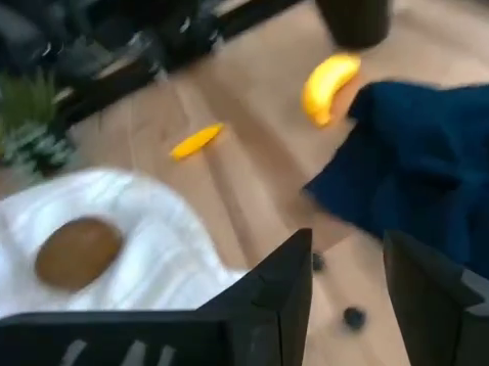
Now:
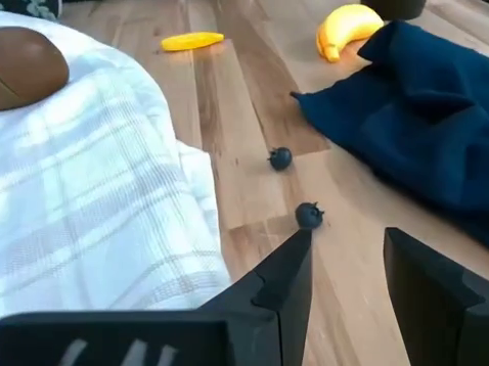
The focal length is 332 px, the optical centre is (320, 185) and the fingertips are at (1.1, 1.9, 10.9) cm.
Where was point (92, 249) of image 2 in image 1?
out of view
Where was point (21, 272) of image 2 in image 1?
out of view
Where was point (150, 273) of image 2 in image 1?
out of view
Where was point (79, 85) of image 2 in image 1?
[133, 245]
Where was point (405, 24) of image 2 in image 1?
[381, 83]
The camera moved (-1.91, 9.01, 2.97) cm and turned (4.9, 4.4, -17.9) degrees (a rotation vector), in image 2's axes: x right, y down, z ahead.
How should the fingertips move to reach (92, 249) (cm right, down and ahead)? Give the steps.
Same point in image 1: out of view, so can't triangulate
Depth ~ 15.9 cm
Right of the camera ~ -11.1 cm
Down from the camera ~ 3.1 cm
Offset = (right, down, depth) - fingertips = (-11.1, 3.1, 15.9) - (1.1, 1.9, 10.9) = (-12.2, 1.2, 5.0) cm
Between the fingers? no
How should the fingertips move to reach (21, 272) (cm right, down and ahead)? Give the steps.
Same point in image 1: out of view, so can't triangulate
Depth ~ 15.5 cm
Right of the camera = (x - centre x) * depth / focal length = (21 - 320) * 15.5 / 332 = -14.0 cm
Down from the camera = (y - centre y) * depth / focal length = (272 - 185) * 15.5 / 332 = 4.1 cm
Offset = (right, down, depth) - fingertips = (-14.0, 4.1, 15.5) - (1.1, 1.9, 10.9) = (-15.1, 2.2, 4.6) cm
Between the fingers? no
